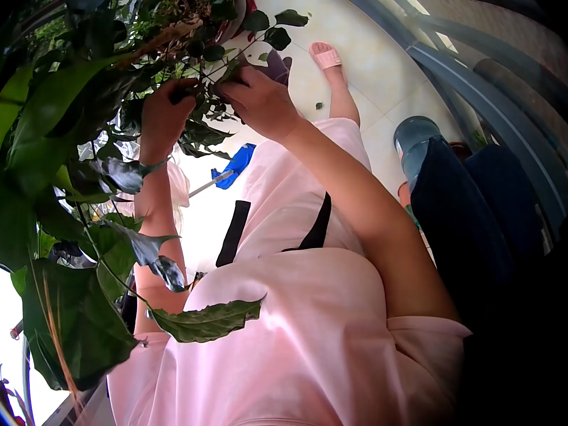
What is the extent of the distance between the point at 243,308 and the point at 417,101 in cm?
107.5

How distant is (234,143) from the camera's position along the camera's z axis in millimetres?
1128

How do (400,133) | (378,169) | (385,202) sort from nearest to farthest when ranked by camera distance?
1. (385,202)
2. (400,133)
3. (378,169)

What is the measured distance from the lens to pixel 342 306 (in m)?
0.16

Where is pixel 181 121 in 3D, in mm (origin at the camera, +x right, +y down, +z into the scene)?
(-129, -117, 236)

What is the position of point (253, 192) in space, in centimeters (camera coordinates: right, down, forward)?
(-7.2, -4.9, 51.5)

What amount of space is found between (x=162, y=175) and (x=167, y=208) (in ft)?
0.14

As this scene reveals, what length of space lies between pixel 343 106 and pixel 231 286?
629 millimetres

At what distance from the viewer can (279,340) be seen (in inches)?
6.14

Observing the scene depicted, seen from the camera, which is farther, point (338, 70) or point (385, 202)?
point (338, 70)

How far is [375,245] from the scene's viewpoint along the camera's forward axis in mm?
262

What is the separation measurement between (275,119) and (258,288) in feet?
0.68

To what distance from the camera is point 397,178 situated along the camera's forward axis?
1.06 m

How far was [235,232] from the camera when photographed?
0.41 metres

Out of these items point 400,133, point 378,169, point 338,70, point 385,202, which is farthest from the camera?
point 378,169

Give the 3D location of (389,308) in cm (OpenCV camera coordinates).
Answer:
(11.1, 9.8, 19.1)

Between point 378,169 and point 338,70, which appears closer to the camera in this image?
point 338,70

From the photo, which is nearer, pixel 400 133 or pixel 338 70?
pixel 338 70

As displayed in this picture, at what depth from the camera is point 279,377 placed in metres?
0.14

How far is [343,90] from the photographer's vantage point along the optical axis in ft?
2.08

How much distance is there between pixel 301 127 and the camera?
0.29 metres

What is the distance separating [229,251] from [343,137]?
0.37 m

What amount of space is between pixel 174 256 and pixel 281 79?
1.054 feet
